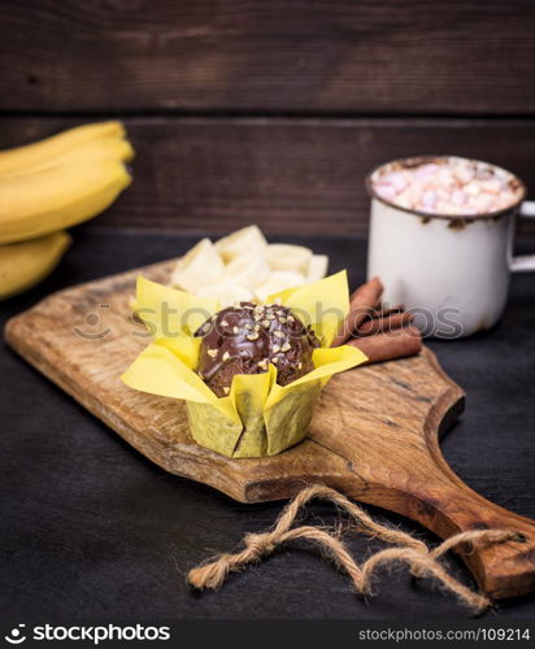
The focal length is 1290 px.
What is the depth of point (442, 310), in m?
0.80
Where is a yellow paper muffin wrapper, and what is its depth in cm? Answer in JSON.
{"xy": [249, 393], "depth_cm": 65.2}
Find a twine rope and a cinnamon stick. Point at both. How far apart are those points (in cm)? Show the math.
Twine rope: at (342, 554), depth ≈ 62.3 cm
Cinnamon stick: at (390, 344), depth ≈ 75.6 cm
Offset across the image ≈ 10.6 cm
Depth offset = 75.6 - 62.3 = 13.3 cm
Distance = √(offset across the image² + depth offset²) = √(10.6² + 13.3²) = 17.0 cm
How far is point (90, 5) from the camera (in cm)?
87.9
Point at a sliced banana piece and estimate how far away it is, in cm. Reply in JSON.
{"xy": [226, 293], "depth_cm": 77.4}
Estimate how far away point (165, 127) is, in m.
0.92
